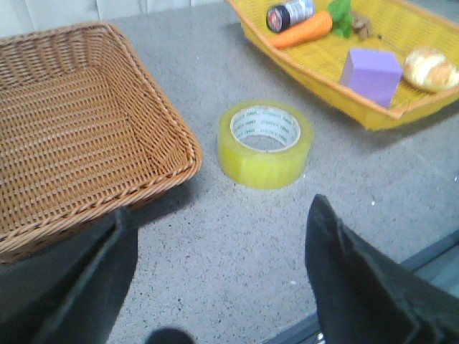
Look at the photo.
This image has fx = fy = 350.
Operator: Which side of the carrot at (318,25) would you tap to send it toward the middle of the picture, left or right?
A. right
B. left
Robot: A. right
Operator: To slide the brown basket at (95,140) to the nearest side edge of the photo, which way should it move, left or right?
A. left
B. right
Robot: A. left
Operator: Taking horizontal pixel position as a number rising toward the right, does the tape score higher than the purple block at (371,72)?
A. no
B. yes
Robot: A. no
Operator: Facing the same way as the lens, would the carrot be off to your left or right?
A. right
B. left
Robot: A. right
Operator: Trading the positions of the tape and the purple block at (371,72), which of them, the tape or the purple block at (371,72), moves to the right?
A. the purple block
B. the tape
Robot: B. the tape
